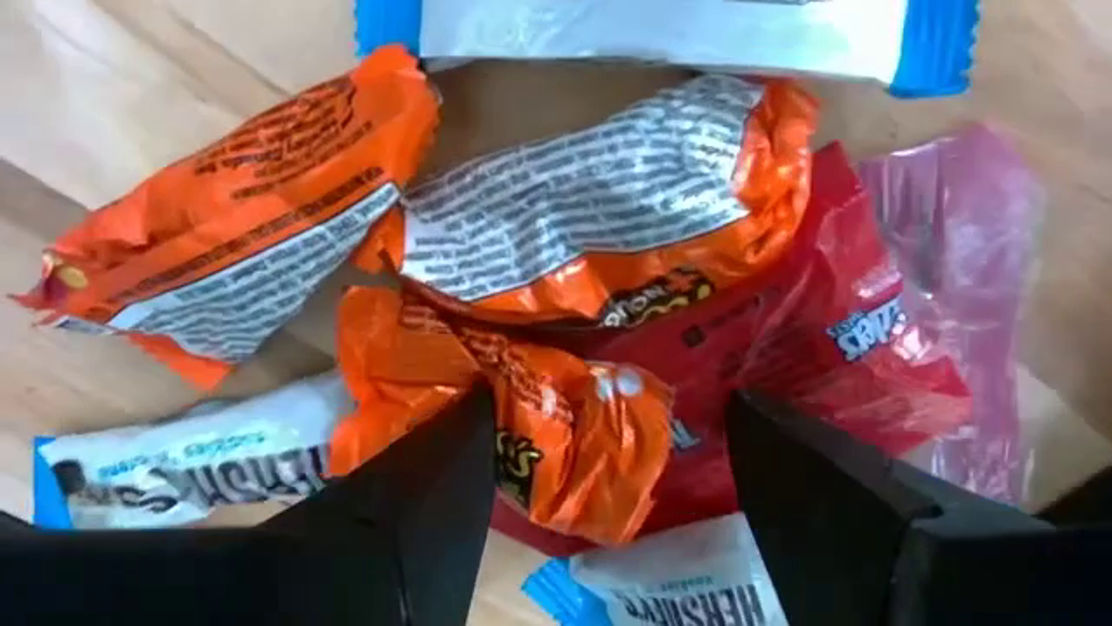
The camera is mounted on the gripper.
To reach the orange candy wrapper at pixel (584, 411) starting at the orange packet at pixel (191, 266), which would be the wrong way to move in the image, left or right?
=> left
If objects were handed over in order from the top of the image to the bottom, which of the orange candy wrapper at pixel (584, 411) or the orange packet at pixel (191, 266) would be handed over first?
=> the orange packet
